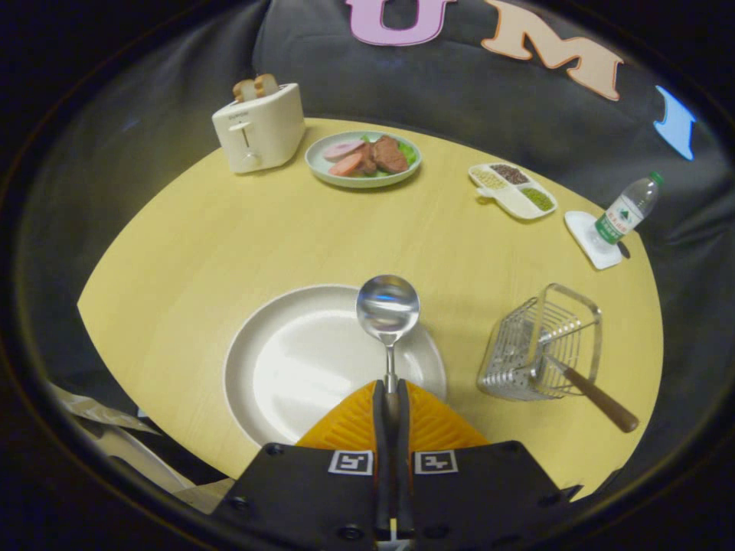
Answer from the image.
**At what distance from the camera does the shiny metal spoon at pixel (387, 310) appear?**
Around 0.168m.

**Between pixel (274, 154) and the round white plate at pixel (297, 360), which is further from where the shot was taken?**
Pixel (274, 154) sits farther back.

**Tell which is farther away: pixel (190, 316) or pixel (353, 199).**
pixel (353, 199)

